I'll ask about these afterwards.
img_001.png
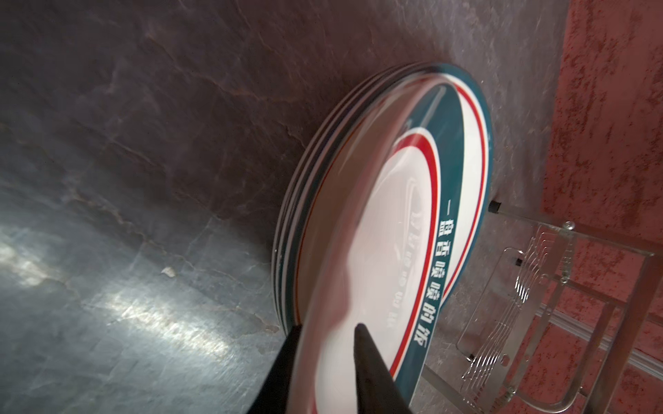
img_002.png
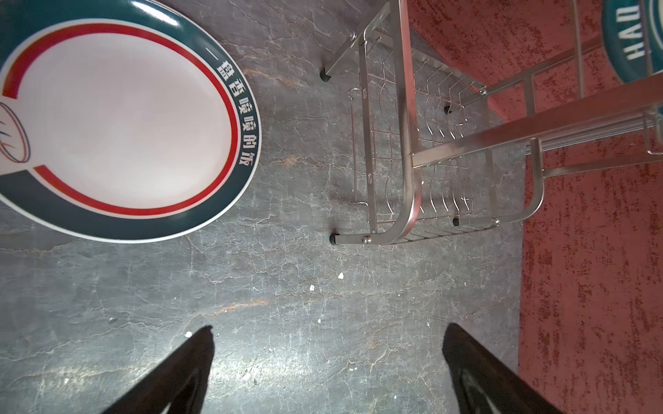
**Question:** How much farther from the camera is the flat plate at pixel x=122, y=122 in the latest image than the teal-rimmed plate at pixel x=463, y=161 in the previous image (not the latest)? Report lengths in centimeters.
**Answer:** 2.8 centimeters.

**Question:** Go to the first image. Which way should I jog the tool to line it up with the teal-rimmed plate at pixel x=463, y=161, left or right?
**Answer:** Right.

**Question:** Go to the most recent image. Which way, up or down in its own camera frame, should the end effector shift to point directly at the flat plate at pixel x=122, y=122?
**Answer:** Up.

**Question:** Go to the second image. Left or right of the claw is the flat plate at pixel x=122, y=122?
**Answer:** Left.

